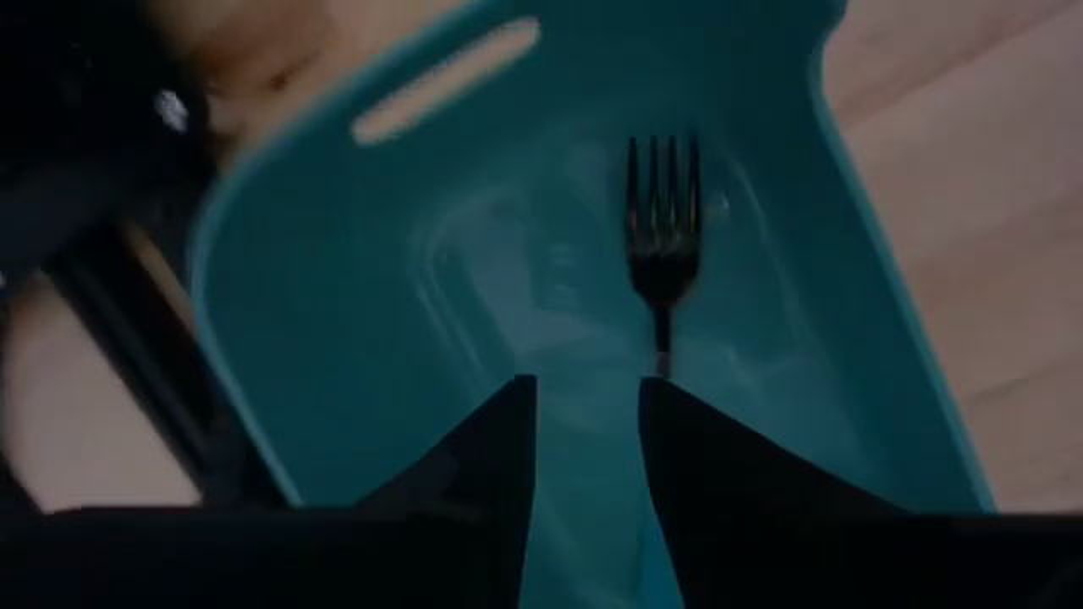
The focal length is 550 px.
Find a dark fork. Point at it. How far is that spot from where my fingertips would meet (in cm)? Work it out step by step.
Where the fingertips would meet: at (596, 405), depth ≈ 11.0 cm
Dark fork: at (662, 229), depth ≈ 17.2 cm
Ahead = object depth - fingertip depth = 17.2 - 11.0 = 6.2 cm
Right of the fingertips ≈ 2.7 cm
Down from the fingertips ≈ -4.4 cm
Straight-line distance = √(ahead² + right² + down²) = √(6.2² + 2.7² + (-4.4)²) = 8.1 cm
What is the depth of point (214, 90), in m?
0.194
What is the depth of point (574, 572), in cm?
21.2
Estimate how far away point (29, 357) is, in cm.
23.3
